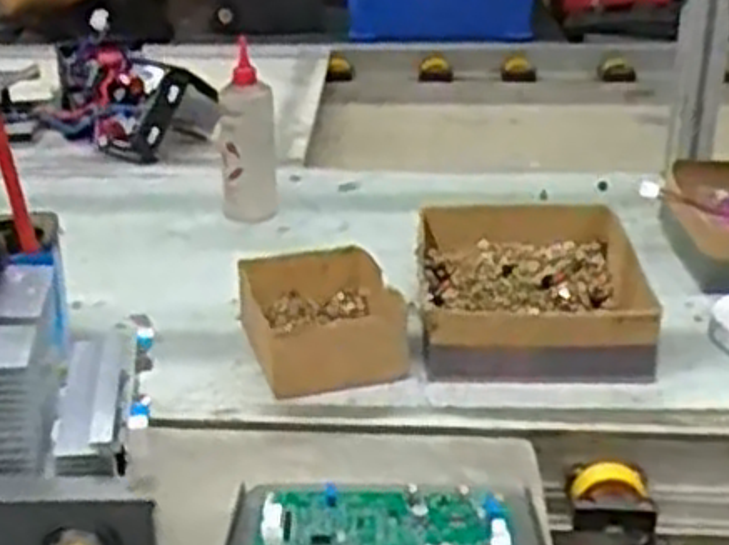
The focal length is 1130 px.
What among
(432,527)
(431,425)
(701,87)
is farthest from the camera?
(701,87)

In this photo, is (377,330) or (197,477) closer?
(197,477)

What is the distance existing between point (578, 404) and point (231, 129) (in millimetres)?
429

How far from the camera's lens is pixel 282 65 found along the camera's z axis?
1.67 metres

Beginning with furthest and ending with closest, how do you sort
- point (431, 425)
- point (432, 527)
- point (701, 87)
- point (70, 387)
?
point (701, 87), point (431, 425), point (70, 387), point (432, 527)

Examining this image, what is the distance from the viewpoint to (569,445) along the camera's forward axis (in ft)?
2.50

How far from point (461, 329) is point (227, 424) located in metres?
0.18

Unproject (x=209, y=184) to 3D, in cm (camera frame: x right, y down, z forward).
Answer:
(-16.0, -9.1, 115.6)

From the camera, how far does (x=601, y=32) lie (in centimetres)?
182.0

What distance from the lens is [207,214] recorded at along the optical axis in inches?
42.74

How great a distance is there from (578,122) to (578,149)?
1.51 inches

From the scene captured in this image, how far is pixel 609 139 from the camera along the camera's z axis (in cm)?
154.6

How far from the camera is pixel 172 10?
2.23 meters

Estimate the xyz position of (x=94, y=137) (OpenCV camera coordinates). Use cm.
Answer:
(-30.8, -15.4, 126.9)

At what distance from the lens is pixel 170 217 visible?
110.2 centimetres

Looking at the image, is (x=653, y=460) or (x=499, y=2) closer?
(x=653, y=460)

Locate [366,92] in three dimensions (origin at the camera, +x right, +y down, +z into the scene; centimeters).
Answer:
(0.2, -28.4, 178.3)

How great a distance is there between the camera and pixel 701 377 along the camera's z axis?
82.0 centimetres

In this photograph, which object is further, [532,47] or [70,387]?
[532,47]

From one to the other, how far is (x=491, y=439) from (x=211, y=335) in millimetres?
252

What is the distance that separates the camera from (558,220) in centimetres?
98.8

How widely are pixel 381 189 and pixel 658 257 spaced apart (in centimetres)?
30.5

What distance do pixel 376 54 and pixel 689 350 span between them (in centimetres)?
104.6
